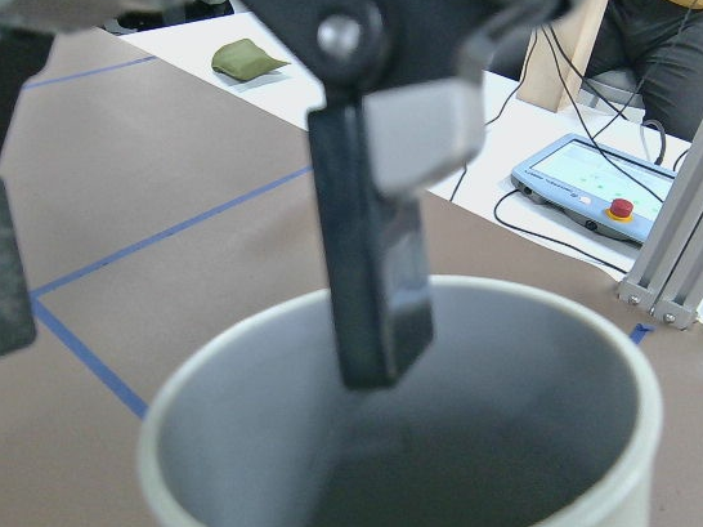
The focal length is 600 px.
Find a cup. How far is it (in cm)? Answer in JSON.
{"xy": [504, 458], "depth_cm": 13.8}
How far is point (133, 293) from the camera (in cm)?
50.9
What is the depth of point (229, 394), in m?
0.12
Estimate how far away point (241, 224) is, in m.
0.60
